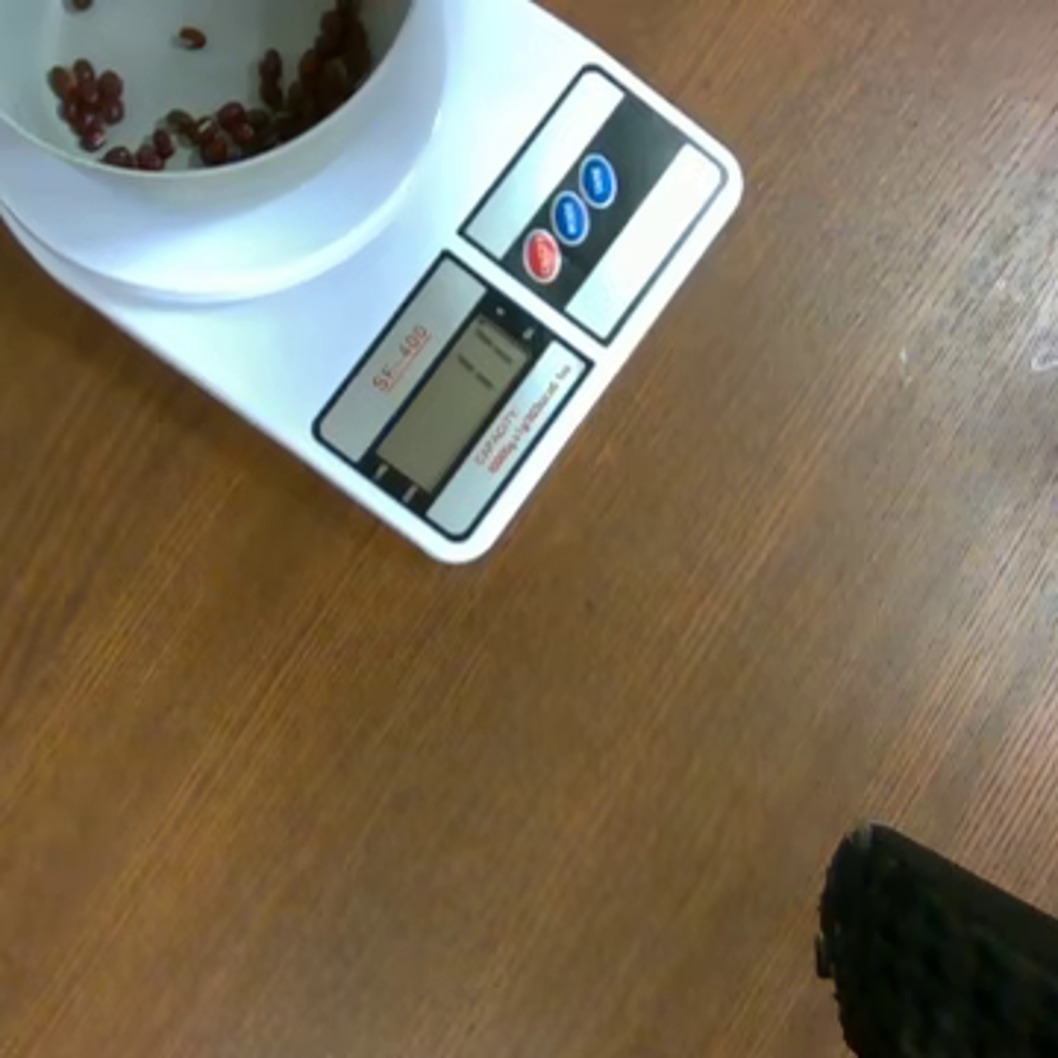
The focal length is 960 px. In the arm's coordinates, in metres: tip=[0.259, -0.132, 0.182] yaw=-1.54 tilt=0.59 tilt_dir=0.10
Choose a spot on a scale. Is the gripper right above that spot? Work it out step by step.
Scale: pixel (409, 304)
Where the gripper would land: (417, 726)
Offset right in the picture ≈ -0.002 m
Offset up in the picture ≈ 0.122 m
Picture right, in the arm's axes = (cos(yaw), sin(yaw)) = (cos(-1.54), sin(-1.54)) = (0.031, -1.000)
Picture up, in the arm's axes = (-sin(yaw), cos(yaw)) = (1.000, 0.031)
Move = offset right × picture right + offset up × picture up = -0.002 × (0.031, -1.000) + 0.122 × (1.000, 0.031) = (0.122, 0.006) m
Target = tip + move = (0.259, -0.132) + (0.122, 0.006) = (0.381, -0.126) m
Distance to move = √(0.122² + 0.006²) = 0.122 m
Lined up (within 0.02 m)? 0.122 ≥ 0.02, so no
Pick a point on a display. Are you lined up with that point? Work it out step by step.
Display: pixel (483, 365)
Where the gripper would land: (417, 726)
Offset right in the picture ≈ 0.019 m
Offset up in the picture ≈ 0.104 m
Picture right, in the arm's axes = (cos(yaw), sin(yaw)) = (cos(-1.54), sin(-1.54)) = (0.031, -1.000)
Picture up, in the arm's axes = (-sin(yaw), cos(yaw)) = (1.000, 0.031)
Move = offset right × picture right + offset up × picture up = 0.019 × (0.031, -1.000) + 0.104 × (1.000, 0.031) = (0.105, -0.016) m
Target = tip + move = (0.259, -0.132) + (0.105, -0.016) = (0.364, -0.148) m
Distance to move = √(0.105² + (-0.016)²) = 0.106 m
Lined up (within 0.02 m)? 0.106 ≥ 0.02, so no
